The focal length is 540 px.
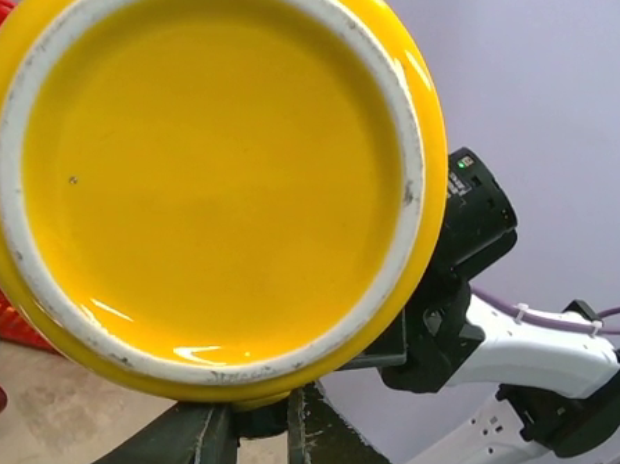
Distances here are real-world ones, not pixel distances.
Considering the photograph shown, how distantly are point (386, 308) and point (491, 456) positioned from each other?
50.2 cm

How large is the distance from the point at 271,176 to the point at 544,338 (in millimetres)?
393

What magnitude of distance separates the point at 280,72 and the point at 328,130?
0.040 feet

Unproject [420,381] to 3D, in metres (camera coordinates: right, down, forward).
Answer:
(0.072, 0.098, 0.347)

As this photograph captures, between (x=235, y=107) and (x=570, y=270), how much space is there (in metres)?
0.79

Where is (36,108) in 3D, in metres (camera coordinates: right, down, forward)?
(-0.044, -0.020, 0.086)

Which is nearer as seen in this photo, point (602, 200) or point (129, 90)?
point (129, 90)

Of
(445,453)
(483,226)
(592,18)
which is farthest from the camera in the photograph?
(592,18)

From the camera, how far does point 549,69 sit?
756 mm

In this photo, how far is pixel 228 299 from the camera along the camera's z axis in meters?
0.10

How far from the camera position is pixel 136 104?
90 mm

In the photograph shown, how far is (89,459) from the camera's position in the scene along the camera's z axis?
0.55 metres

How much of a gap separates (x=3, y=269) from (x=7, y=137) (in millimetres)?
23

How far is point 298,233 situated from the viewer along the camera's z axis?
0.317ft

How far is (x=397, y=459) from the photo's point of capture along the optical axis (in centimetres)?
89.9

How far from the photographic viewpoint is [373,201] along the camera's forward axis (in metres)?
0.10

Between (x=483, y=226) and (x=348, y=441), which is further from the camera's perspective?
(x=483, y=226)

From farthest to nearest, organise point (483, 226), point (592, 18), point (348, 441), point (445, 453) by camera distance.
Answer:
point (592, 18) → point (445, 453) → point (483, 226) → point (348, 441)

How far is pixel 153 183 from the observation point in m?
0.09

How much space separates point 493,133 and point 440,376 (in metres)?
0.52

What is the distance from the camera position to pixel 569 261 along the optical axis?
77.6cm

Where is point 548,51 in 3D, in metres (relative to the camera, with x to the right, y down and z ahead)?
(0.320, -0.241, 0.754)

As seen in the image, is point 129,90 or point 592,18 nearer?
point 129,90
